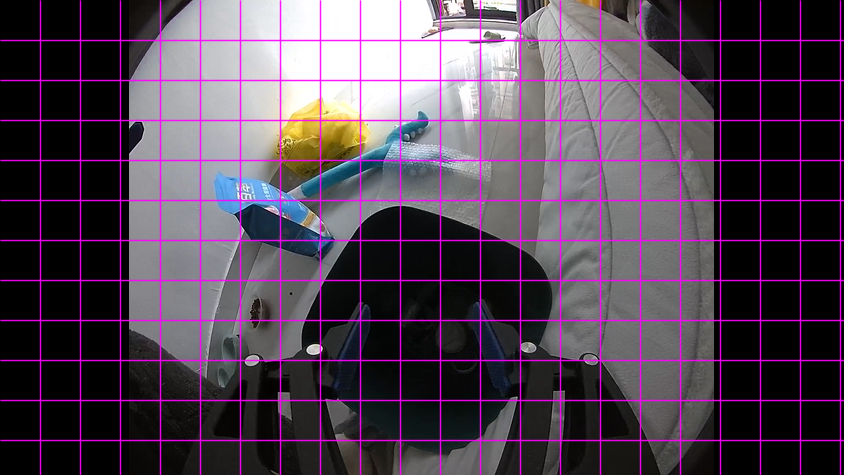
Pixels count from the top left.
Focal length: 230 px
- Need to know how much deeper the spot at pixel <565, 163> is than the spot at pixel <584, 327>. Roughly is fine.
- 3 in
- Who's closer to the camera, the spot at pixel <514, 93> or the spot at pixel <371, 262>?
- the spot at pixel <371, 262>
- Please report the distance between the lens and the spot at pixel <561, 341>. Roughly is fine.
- 4 in
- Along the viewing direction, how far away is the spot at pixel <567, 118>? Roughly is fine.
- 7 in
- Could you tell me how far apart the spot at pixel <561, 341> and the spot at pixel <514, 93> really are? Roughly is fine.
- 36 in
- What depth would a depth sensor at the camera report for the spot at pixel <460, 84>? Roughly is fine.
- 30 in
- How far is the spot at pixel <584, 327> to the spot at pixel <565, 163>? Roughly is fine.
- 7 in
